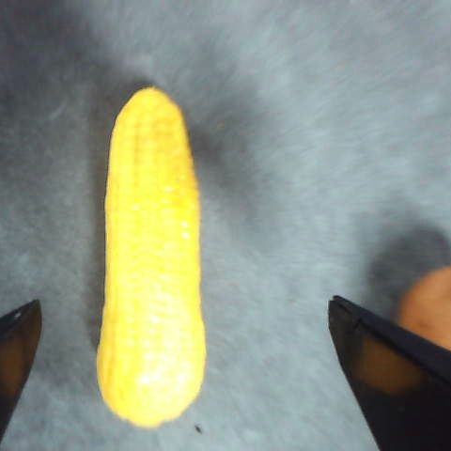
> To centre the corn by extending the frame, which side should I extend, right or left?
Left.
> Dragging the potato to the left in the image: away from the centre or toward the centre?
Toward the centre.
> From the camera's view, does putting your hand on the right side of the potato and pushing move the potato toward the corn?
Yes.
